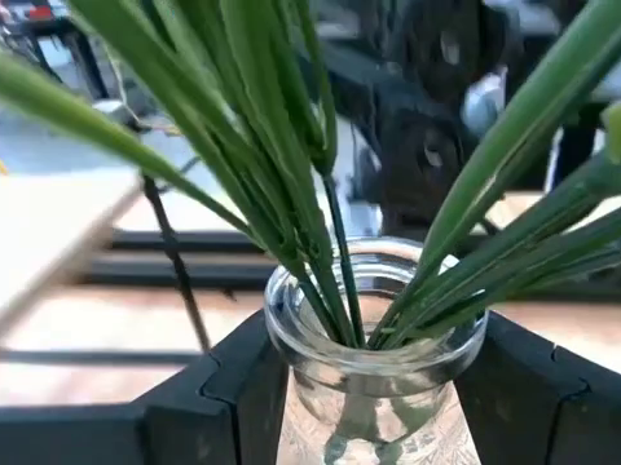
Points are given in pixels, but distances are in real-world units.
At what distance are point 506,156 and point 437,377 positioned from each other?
0.136 feet

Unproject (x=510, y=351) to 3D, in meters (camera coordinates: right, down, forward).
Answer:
(0.035, 0.021, 0.071)

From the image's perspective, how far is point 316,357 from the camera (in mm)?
76

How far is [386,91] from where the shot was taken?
0.253 meters

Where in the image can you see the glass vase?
(374, 384)

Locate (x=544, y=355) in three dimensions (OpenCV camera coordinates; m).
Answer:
(0.039, 0.021, 0.069)

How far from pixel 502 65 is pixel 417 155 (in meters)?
0.069

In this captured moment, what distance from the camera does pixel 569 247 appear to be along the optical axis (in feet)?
0.201

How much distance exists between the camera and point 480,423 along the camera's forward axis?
0.267ft

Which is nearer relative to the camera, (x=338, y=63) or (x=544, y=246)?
(x=544, y=246)

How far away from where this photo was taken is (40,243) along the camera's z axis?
0.535ft

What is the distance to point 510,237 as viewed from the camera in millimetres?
65

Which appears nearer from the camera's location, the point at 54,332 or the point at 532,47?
the point at 532,47

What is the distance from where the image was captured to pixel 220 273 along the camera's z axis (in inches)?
13.66

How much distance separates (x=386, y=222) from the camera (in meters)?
0.301

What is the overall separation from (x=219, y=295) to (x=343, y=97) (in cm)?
18.1

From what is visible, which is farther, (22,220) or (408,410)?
(22,220)

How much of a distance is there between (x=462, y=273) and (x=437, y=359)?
0.056 ft
